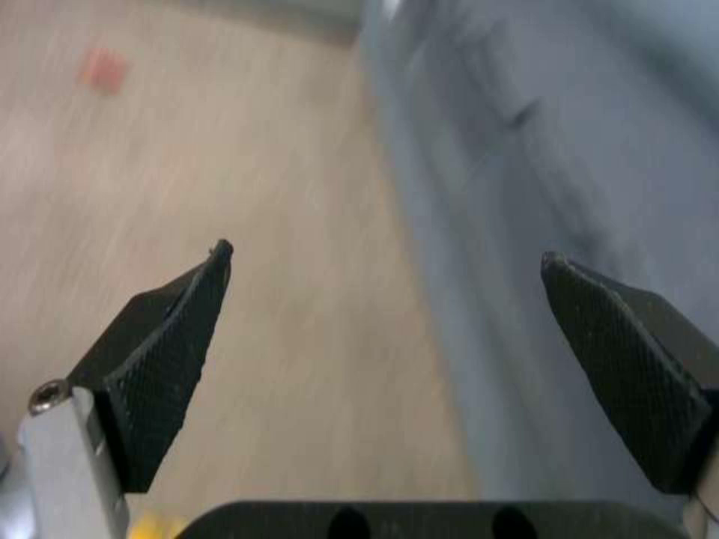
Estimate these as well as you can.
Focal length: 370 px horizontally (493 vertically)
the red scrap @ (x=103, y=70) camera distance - 56 cm.
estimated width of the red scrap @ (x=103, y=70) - 7 cm.
